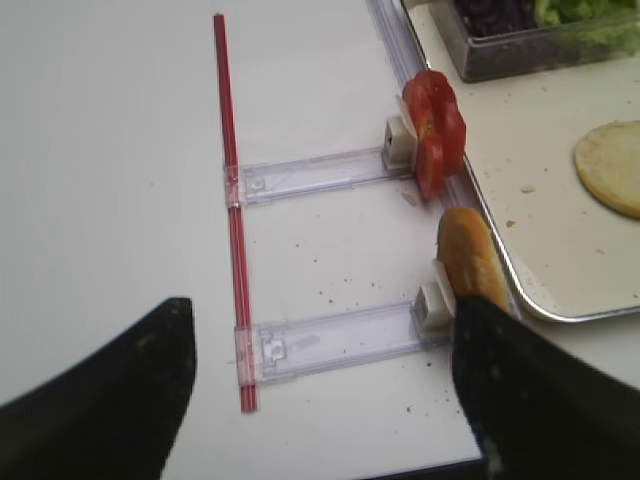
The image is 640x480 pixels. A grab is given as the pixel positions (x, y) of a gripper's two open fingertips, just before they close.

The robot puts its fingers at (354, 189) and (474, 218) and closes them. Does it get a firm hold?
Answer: No

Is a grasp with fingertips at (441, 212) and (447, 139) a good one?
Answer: No

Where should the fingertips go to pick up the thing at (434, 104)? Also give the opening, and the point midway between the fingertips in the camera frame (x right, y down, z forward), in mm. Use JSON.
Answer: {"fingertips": [[380, 155], [469, 115]], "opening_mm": 79, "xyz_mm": [79, -62, 370]}

